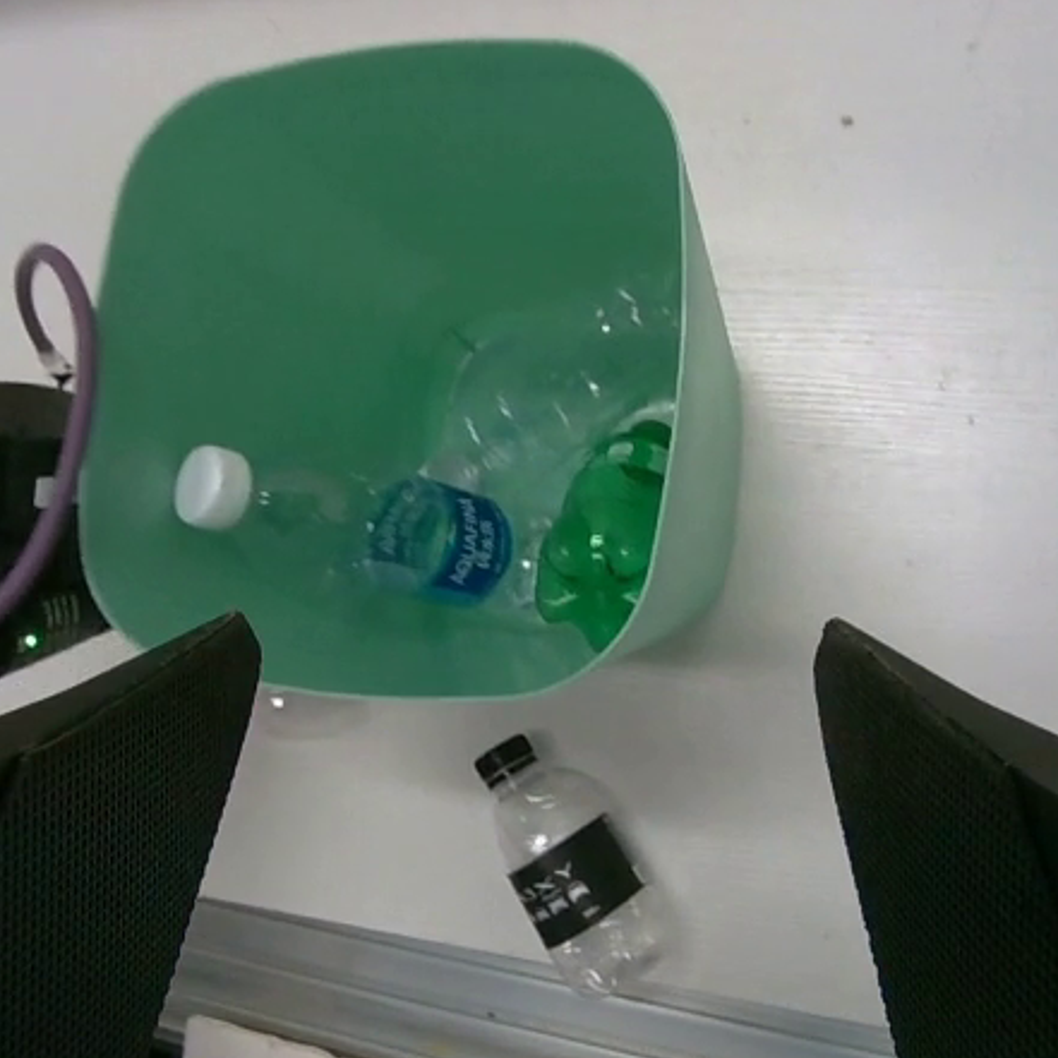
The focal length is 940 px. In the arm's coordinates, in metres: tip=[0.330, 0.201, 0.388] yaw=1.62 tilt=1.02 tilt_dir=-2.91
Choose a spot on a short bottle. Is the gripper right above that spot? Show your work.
Short bottle: pixel (596, 912)
Going straight down, the gripper lands at: (763, 634)
Gap right in the picture ~ -0.078 m
Gap up in the picture ~ -0.137 m
Picture right, in the arm's axes = (cos(yaw), sin(yaw)) = (cos(1.62), sin(1.62)) = (-0.049, 0.999)
Picture up, in the arm's axes = (-sin(yaw), cos(yaw)) = (-0.999, -0.049)
Move = gap right * picture right + gap up * picture up = -0.078 * (-0.049, 0.999) + (-0.137) * (-0.999, -0.049) = (0.141, -0.071) m
Goal = tip + move = (0.330, 0.201) + (0.141, -0.071) = (0.471, 0.130) m
Length of the move = sqrt(0.141**2 + (-0.071)**2) = 0.158 m
Lined up (within 0.02 m)? 0.158 >= 0.02, so no
